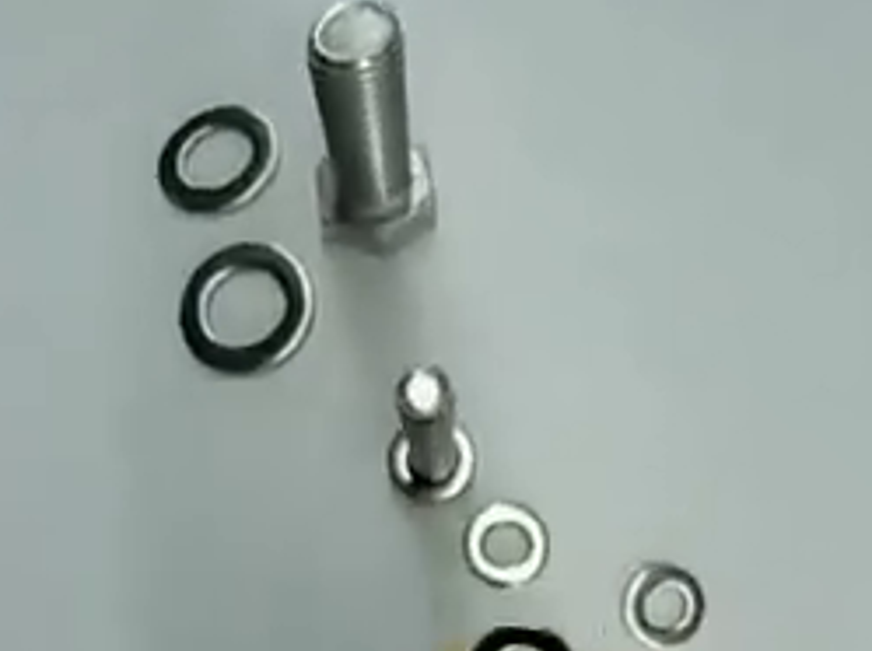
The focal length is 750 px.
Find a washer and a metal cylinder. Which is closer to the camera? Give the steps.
Washer: pixel (253, 257), depth: about 19.1 cm
Metal cylinder: pixel (355, 50), depth: about 13.3 cm
Comparison: 13.3 < 19.1
Closer: metal cylinder
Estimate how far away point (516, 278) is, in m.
0.193
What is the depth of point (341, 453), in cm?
17.6
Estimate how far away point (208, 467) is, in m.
0.174
